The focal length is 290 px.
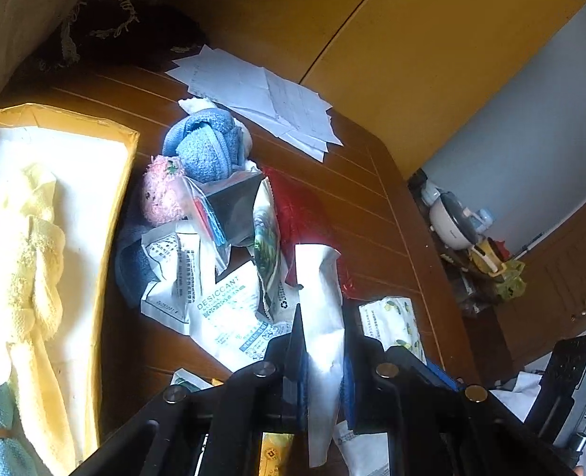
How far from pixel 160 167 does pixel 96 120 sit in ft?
0.244

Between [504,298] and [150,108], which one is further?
[504,298]

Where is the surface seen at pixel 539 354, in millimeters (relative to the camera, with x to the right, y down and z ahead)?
(2115, 1041, 1691)

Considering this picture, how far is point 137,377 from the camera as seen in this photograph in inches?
5.66

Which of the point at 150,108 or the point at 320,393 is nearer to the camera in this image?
the point at 320,393

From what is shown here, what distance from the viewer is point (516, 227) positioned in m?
1.838

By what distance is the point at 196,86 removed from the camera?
380 mm

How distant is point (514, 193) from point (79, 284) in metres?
2.233

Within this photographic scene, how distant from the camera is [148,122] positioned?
281 mm

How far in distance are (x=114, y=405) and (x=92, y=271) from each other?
0.285 feet

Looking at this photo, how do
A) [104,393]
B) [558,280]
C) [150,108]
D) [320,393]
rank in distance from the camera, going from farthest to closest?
1. [558,280]
2. [150,108]
3. [104,393]
4. [320,393]

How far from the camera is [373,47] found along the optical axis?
1.705 ft

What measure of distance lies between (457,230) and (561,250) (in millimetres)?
1833

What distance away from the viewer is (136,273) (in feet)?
0.570

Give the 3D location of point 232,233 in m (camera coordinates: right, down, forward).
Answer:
(-0.041, -0.003, 0.194)

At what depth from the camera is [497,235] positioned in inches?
73.95

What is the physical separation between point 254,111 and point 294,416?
0.426 metres

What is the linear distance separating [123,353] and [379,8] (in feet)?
2.244

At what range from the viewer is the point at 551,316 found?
1705 millimetres

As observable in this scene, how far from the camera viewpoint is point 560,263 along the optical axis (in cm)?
174.1

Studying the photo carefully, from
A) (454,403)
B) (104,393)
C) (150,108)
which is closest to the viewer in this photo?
(454,403)

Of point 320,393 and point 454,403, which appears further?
point 320,393

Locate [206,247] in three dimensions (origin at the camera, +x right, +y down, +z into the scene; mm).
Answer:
(-62, 7, 201)
